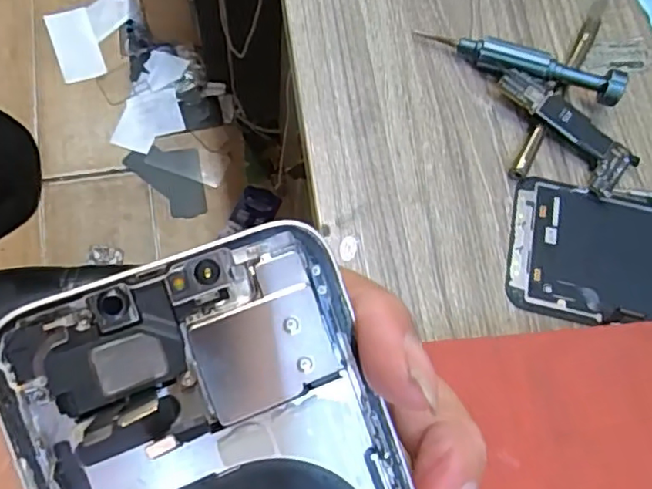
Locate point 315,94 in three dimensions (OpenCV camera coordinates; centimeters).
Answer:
(-0.5, -7.5, 30.4)

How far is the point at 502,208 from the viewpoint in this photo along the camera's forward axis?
0.958ft

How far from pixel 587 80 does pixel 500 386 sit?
0.172m

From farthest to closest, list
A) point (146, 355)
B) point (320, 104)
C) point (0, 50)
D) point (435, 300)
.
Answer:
point (0, 50), point (320, 104), point (435, 300), point (146, 355)

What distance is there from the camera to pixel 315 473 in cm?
13.3

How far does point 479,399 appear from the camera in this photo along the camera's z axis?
217 millimetres

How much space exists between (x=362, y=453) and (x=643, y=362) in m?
0.143

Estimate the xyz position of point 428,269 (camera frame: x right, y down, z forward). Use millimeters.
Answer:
(47, 12, 277)

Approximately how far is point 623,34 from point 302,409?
0.304 meters

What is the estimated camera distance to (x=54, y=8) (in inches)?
46.36

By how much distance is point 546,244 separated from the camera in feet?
0.934

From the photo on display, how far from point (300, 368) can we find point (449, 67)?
0.234 m

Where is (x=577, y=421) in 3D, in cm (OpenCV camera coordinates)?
(9.1, 6.4, 21.8)

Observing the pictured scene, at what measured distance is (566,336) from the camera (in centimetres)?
22.8

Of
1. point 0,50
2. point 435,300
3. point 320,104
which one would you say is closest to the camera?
point 435,300

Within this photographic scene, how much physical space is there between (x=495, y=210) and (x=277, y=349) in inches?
7.56

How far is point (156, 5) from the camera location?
1044 mm

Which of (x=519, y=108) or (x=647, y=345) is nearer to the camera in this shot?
(x=647, y=345)

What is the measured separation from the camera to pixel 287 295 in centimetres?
12.8

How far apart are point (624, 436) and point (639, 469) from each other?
12mm

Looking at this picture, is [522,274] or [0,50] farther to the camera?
[0,50]

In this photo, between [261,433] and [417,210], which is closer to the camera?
[261,433]

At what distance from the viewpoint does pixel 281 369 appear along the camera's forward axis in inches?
5.01
